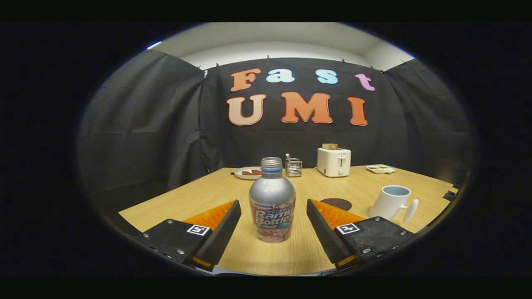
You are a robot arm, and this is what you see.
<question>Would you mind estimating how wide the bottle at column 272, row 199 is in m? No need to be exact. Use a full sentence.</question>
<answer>A grasp on the bottle at column 272, row 199 requires a jaw opening of about 0.07 metres.</answer>
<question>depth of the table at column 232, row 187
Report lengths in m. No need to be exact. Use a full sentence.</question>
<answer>Relative to the camera, the table at column 232, row 187 sits at a depth of 0.58 metres.</answer>
